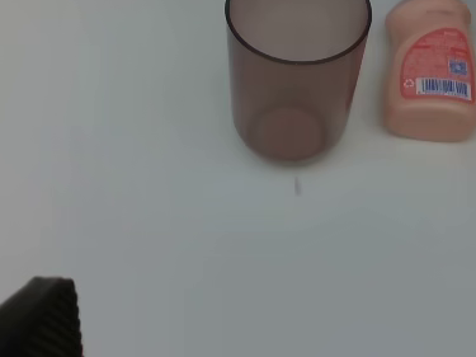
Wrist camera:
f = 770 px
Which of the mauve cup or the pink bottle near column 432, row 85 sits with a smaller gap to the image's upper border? the mauve cup
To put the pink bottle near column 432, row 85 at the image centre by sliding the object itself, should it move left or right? left
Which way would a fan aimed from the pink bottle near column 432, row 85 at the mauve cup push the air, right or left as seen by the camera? left
